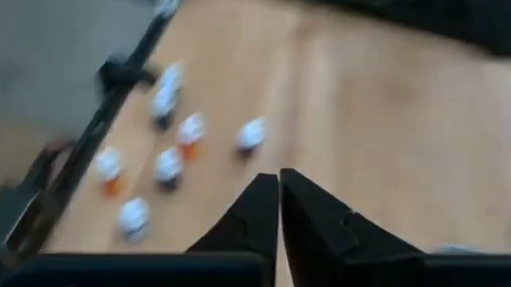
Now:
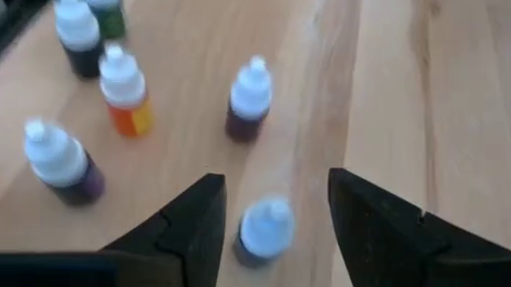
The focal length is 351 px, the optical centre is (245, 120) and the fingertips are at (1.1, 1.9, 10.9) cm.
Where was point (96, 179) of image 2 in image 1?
[178, 179]
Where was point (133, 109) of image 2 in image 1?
[192, 144]
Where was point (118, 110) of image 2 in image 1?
[183, 145]
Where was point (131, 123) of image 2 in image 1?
[191, 152]
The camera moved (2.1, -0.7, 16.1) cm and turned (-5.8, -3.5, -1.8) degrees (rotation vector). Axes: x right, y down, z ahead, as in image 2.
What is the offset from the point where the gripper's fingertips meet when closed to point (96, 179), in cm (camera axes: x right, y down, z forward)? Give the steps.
Same point in image 1: (178, 179)
Lens distortion: small
Corrected for the turn = (178, 179) rotated by (5.8, 3.5, 1.8) degrees = (199, 141)
Parallax in x = 199 − 96 = 103 px
Pixels from centre = 199 − 245 = -46 px
Depth = (focal length × move right − pixels from centre × move ahead) ÷ parallax = (351 × 2.1 − (-46) × 16.1) ÷ 103 = (737.1 − (-740.6)) ÷ 103 = 1477.7 ÷ 103 = 14.3 cm
Right of the camera = (x − centre x) × depth ÷ focal length = (96 − 245) × 14.3 ÷ 351 = -6.1 cm
Down from the camera = (y − centre y) × depth ÷ focal length = (179 − 120) × 14.3 ÷ 351 = 2.4 cm
Offset = (right, down, depth) − fingertips = (-6.1, 2.4, 14.3) − (1.1, 1.9, 10.9) = (-7.2, 0.5, 3.4) cm
Between the fingers? no
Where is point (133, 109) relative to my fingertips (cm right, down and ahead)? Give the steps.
Same point in image 1: (192, 144)
Lens distortion: small
Corrected for the turn = (192, 144) rotated by (5.8, 3.5, 1.8) degrees = (214, 107)
Parallax in x = 214 − 133 = 81 px
Pixels from centre = 214 − 245 = -31 px
Depth = (focal length × move right − pixels from centre × move ahead) ÷ parallax = (351 × 2.1 − (-31) × 16.1) ÷ 81 = (737.1 − (-499.1)) ÷ 81 = 1236.2 ÷ 81 = 15.3 cm
Right of the camera = (x − centre x) × depth ÷ focal length = (133 − 245) × 15.3 ÷ 351 = -4.9 cm
Down from the camera = (y − centre y) × depth ÷ focal length = (109 − 120) × 15.3 ÷ 351 = -0.5 cm
Offset = (right, down, depth) − fingertips = (-4.9, -0.5, 15.3) − (1.1, 1.9, 10.9) = (-6.0, -2.4, 4.4) cm
Between the fingers? no
